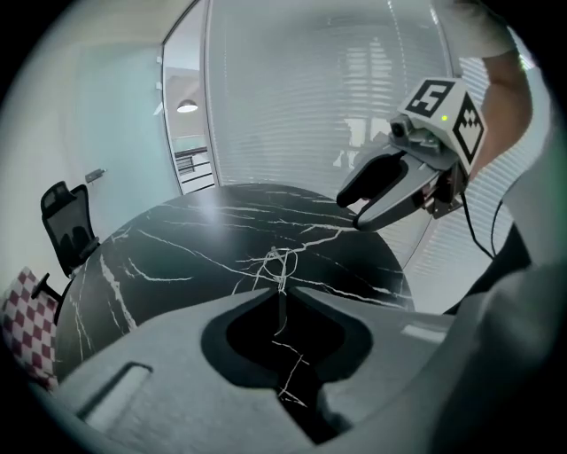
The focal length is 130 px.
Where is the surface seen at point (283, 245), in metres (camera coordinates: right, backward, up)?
(0.000, -0.229, -0.035)

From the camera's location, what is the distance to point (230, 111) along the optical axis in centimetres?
53.5

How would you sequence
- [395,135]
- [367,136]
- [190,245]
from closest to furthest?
[395,135] → [190,245] → [367,136]

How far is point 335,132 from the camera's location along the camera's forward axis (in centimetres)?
40.0

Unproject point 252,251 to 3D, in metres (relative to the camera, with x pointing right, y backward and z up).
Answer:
(-0.053, -0.217, -0.044)

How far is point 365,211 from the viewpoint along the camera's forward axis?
12.4 centimetres

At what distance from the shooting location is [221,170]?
2.496 ft

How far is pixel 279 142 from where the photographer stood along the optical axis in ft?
1.69

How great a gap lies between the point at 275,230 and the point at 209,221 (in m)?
0.17

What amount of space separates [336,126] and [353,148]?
100 mm

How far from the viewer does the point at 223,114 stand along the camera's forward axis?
560 millimetres

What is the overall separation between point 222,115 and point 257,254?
0.79 metres

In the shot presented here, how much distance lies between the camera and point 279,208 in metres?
0.34

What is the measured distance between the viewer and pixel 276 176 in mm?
605

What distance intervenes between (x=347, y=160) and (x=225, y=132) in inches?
25.18

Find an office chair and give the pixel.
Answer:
(71, 230)

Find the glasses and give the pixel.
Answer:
(278, 263)

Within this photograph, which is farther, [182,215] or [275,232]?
[182,215]

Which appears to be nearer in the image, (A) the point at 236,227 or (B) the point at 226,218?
(A) the point at 236,227
